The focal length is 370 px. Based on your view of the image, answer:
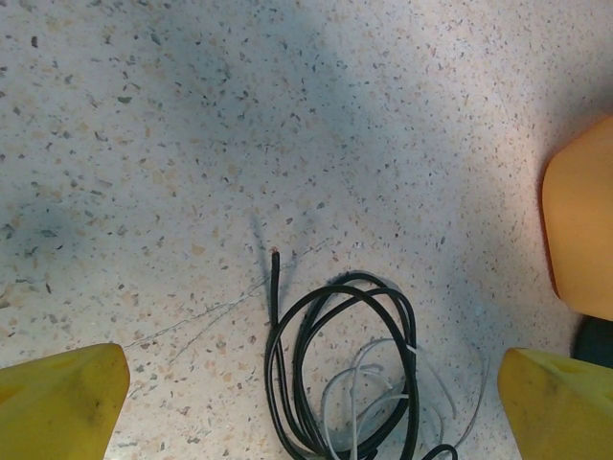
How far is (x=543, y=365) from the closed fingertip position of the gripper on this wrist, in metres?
0.051

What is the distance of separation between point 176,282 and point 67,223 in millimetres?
41

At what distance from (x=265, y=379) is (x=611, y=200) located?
252 millimetres

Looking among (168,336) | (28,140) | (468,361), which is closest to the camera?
(28,140)

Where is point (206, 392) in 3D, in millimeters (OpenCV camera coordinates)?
(-40, 65, 147)

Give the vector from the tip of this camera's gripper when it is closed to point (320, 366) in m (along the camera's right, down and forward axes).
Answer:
(0.005, 0.032, 0.086)

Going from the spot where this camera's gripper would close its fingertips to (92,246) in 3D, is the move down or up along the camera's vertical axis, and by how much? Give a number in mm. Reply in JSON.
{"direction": "up", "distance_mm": 28}

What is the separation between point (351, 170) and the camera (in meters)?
0.187

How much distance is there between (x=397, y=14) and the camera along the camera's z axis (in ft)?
0.667

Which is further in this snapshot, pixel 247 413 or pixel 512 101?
pixel 512 101

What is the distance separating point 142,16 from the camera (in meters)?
0.131

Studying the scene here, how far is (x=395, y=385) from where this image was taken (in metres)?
0.208

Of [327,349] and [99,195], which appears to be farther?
[327,349]

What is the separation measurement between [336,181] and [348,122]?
3.1cm

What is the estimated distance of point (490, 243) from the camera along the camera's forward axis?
259mm

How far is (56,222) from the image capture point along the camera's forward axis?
4.68 inches

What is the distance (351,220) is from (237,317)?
73 mm

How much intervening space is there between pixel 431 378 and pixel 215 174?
17.7cm

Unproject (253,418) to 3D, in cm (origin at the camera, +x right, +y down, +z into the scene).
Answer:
(-2.3, 8.1, 15.9)

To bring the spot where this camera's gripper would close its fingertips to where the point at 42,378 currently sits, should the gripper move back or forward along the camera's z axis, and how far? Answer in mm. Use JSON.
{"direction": "back", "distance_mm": 21}

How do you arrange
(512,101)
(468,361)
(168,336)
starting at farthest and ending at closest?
1. (512,101)
2. (468,361)
3. (168,336)

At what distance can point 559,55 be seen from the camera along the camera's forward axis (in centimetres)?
31.2

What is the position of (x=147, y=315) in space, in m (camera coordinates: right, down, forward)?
(-0.058, 0.031, 0.135)

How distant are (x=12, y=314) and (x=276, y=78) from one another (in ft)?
0.425

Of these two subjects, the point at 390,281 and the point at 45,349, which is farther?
the point at 390,281

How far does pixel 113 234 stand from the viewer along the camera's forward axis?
0.420 feet

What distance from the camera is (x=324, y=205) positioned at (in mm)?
178
